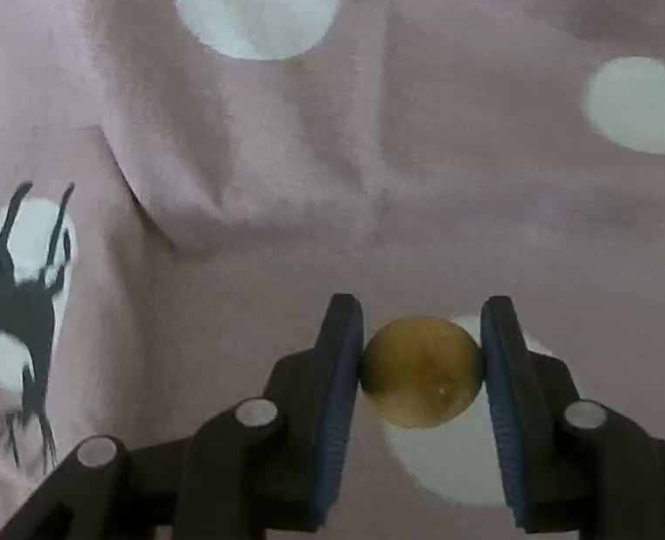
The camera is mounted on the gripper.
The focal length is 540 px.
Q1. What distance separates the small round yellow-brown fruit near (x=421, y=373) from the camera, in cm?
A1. It's roughly 10.8cm from the lens.

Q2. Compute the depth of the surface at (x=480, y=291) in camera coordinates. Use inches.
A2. About 8.1in.

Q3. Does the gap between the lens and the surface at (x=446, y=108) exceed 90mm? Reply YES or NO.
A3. YES

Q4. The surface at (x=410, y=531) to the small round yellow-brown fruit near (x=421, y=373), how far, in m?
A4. Close to 0.092m.

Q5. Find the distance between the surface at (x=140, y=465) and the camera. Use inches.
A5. I'd estimate 3.3in.

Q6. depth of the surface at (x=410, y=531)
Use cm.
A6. Close to 16.8cm.

